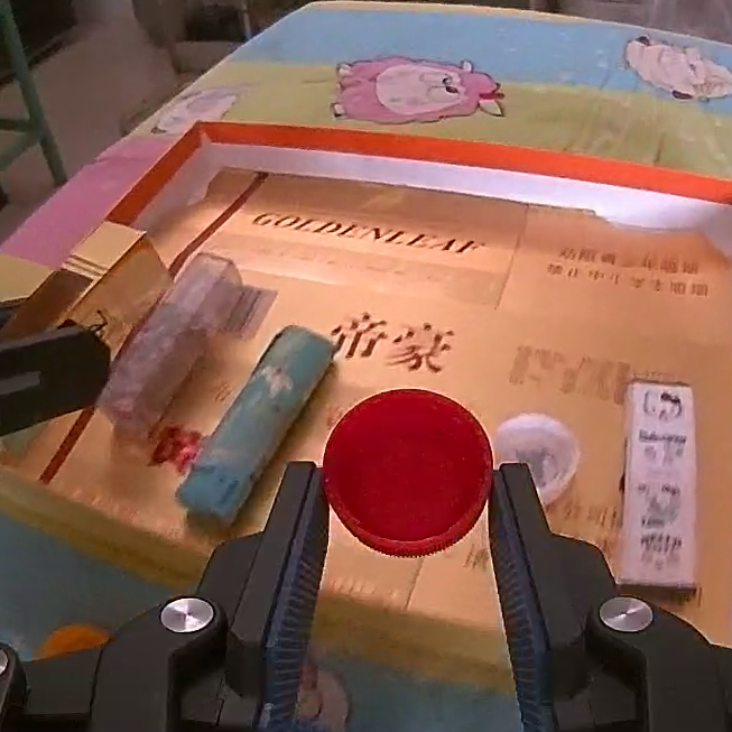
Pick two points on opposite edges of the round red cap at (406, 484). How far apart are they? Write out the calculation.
True size ≈ 3.1 cm
Opposite edges: (403, 557), (410, 389)
Apparent size = sqrt((410 - 403)^2 + (557 - 389)^2) = 168 px
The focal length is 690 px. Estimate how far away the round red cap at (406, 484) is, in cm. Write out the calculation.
Depth = focal length * true size / apparent size = 690 * 3.1 / 168 = 12.7 cm
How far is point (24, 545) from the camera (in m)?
0.216
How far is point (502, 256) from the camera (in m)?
0.312
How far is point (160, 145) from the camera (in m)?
0.414
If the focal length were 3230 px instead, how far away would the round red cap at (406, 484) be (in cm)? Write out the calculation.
Depth = focal length * true size / apparent size = 3230 * 3.1 / 168 = 59.6 cm
